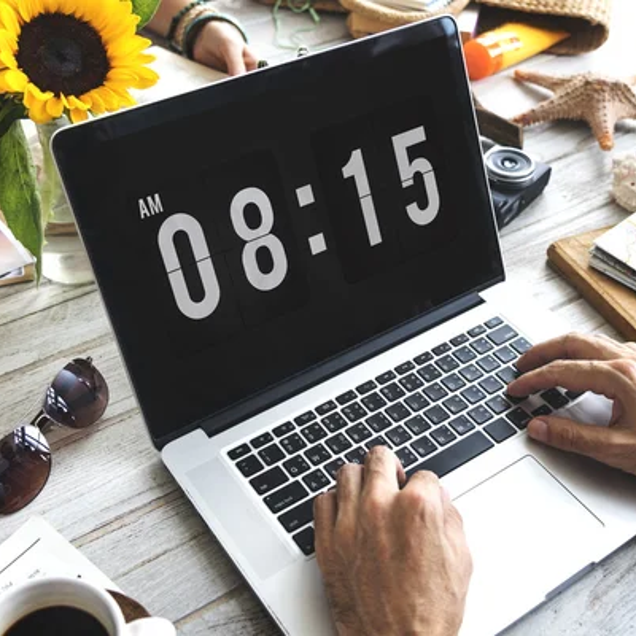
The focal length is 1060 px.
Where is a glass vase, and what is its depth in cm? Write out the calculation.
Pixel: (59, 220)
Edge pixels: (43, 124), (69, 283)
Size in the image = √((69 − 43)² + (283 − 124)²) = 161 px
True size ≈ 14.5 cm
Distance from the camera = focal length × true size / size in the image = 1060 × 14.5 / 161 = 95.5 cm
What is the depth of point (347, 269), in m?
0.857
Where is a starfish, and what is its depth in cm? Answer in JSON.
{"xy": [595, 105], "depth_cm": 109.9}
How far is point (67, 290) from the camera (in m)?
0.945
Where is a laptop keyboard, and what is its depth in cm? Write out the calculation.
Pixel: (399, 420)
Edge pixels: (250, 484), (530, 347)
Size in the image = √((530 − 250)² + (484 − 347)²) = 312 px
True size ≈ 24.1 cm
Distance from the camera = focal length × true size / size in the image = 1060 × 24.1 / 312 = 81.9 cm
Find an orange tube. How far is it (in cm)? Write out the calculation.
Pixel: (506, 48)
Edge pixels: (466, 61), (568, 34)
Size in the image = √((568 − 466)² + (61 − 34)²) = 106 px
True size ≈ 11.9 cm
Distance from the camera = focal length × true size / size in the image = 1060 × 11.9 / 106 = 119.0 cm
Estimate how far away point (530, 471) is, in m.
0.794
